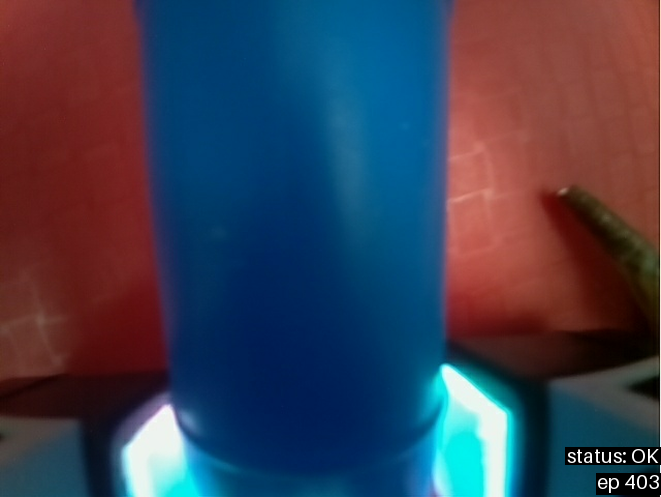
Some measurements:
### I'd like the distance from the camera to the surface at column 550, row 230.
~0.065 m.

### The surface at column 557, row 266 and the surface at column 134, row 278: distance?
~0.082 m.

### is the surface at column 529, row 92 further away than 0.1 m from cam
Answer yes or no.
No.

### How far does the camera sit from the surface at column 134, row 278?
~0.061 m.

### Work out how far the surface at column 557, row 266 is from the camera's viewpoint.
~0.066 m.

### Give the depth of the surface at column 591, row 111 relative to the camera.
~0.062 m.

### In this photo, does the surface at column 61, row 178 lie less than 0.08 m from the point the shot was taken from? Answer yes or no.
Yes.

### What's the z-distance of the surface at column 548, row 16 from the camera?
~0.059 m.

